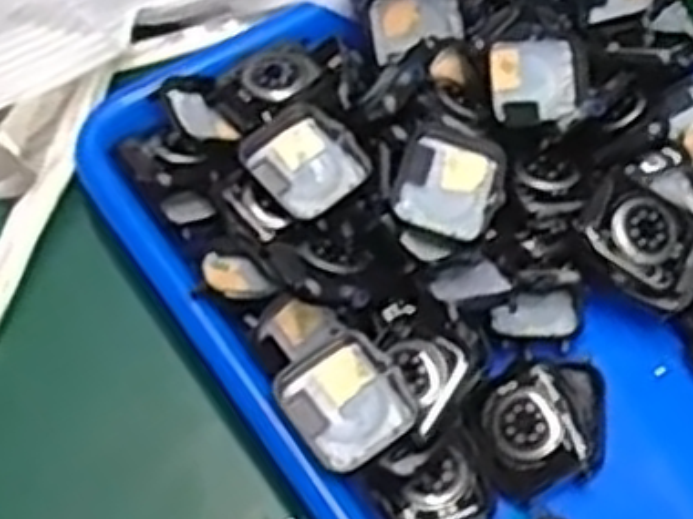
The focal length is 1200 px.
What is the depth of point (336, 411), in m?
0.39
